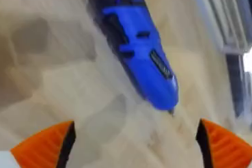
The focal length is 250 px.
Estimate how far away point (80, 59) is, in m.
0.253
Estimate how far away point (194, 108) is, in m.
0.427
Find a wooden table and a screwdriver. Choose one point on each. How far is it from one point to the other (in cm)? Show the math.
Wooden table: at (80, 97), depth ≈ 26.7 cm
Screwdriver: at (139, 53), depth ≈ 25.4 cm
Offset across the image ≈ 7.6 cm
Depth offset = 26.7 − 25.4 = 1.3 cm
Total distance = √(offset across the image² + depth offset²) = √(7.6² + 1.3²) = 7.7 cm
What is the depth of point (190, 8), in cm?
34.8
